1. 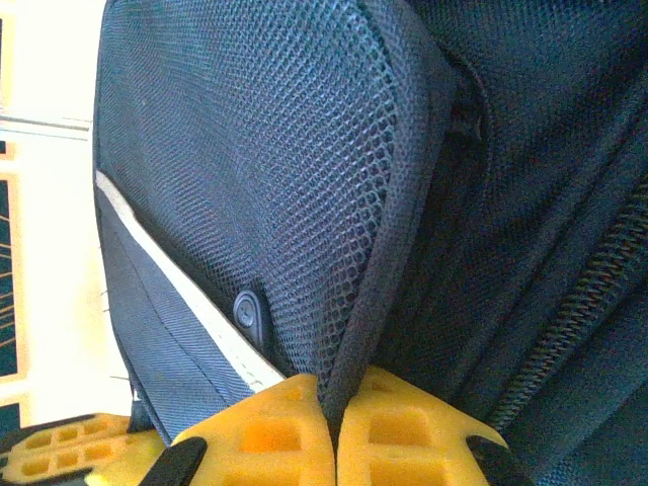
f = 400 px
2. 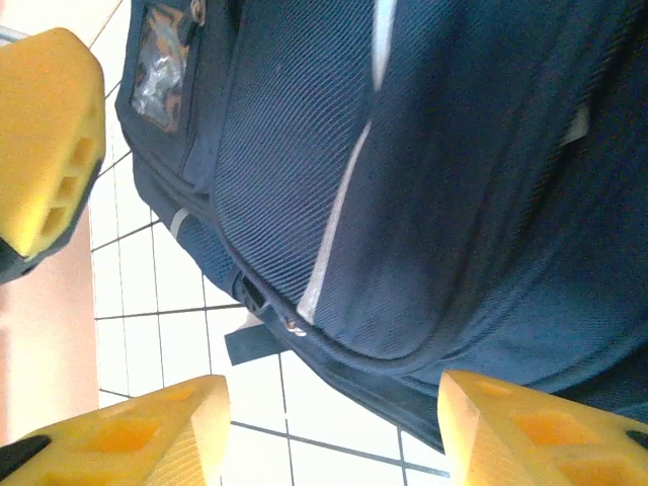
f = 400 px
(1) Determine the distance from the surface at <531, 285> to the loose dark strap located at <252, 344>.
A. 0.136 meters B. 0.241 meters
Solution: B
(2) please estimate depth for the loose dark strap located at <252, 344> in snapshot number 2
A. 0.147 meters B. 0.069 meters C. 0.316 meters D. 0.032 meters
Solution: C
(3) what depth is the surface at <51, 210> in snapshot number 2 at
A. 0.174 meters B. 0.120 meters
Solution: B
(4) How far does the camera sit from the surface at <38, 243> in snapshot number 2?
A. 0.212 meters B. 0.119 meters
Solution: B
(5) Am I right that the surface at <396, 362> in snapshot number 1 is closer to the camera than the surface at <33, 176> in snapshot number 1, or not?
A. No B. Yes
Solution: B
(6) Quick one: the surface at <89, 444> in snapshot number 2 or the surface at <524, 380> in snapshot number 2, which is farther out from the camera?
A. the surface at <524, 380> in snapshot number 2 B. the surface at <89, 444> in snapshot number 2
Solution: A
